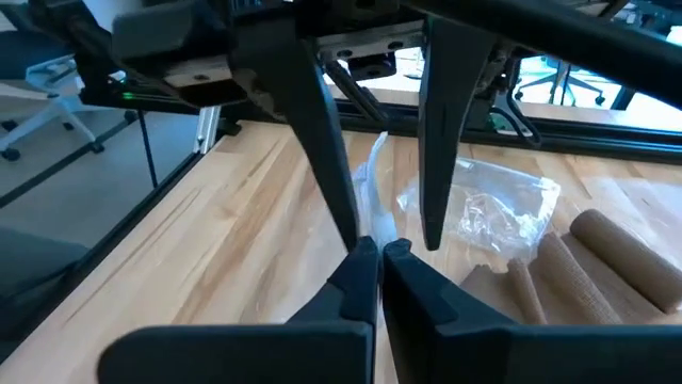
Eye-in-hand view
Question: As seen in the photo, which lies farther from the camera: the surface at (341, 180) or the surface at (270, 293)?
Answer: surface at (270, 293)

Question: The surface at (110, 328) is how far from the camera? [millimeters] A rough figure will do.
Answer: 261

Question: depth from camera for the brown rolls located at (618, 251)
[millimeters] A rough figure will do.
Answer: 308

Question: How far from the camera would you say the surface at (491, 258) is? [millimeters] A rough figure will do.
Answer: 324

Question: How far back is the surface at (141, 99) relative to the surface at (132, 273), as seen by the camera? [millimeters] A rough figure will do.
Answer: 265

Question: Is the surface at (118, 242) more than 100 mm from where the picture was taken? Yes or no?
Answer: yes

